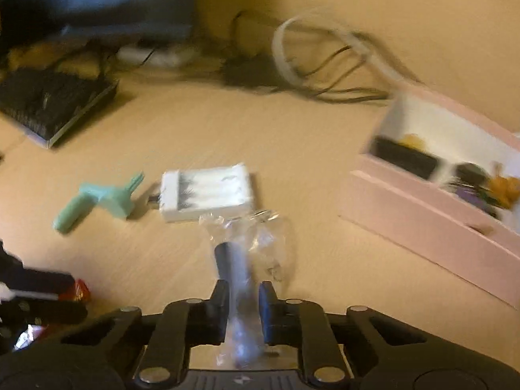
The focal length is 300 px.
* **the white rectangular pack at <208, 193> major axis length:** 81 millimeters
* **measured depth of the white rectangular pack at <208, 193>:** 254 millimeters
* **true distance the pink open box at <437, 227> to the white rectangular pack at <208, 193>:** 189 millimeters
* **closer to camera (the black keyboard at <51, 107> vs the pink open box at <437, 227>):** The pink open box
